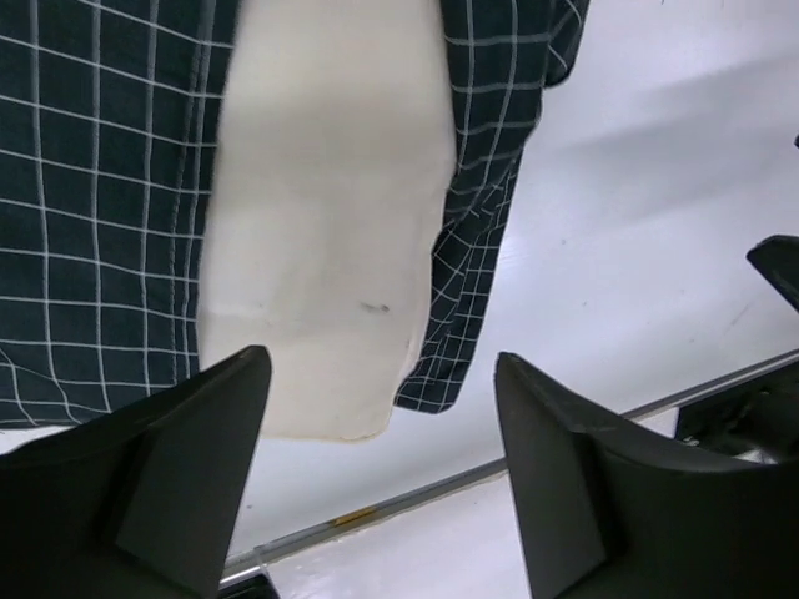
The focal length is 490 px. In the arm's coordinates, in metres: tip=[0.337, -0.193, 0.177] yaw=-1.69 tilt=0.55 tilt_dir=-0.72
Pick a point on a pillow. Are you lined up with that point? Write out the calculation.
Pillow: at (325, 212)
Going straight down, the gripper lands at: (330, 275)
Offset right in the image ≈ 0.000 m
Offset up in the image ≈ 0.027 m
Image right, in the arm's axes = (cos(yaw), sin(yaw)) = (cos(-1.69), sin(-1.69)) = (-0.119, -0.993)
Image up, in the arm's axes = (-sin(yaw), cos(yaw)) = (0.993, -0.119)
Move = offset right × image right + offset up × image up = 0.000 × (-0.119, -0.993) + 0.027 × (0.993, -0.119) = (0.027, -0.003) m
New position = tip + move = (0.337, -0.193) + (0.027, -0.003) = (0.364, -0.196) m
Length of the move = √(0.027² + (-0.003)²) = 0.027 m
Lined up (within 0.02 m)? 0.027 ≥ 0.02, so no
